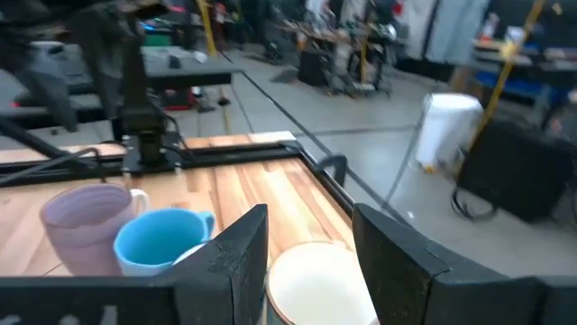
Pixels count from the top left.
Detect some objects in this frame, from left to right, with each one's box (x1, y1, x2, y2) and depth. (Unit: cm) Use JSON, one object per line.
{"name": "pink mug", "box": [41, 183, 150, 276], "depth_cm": 34.9}
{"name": "blue mug", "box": [114, 208, 215, 276], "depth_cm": 33.5}
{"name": "white cup", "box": [262, 242, 378, 325], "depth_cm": 23.5}
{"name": "white trash bin", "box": [416, 93, 482, 171], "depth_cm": 247.0}

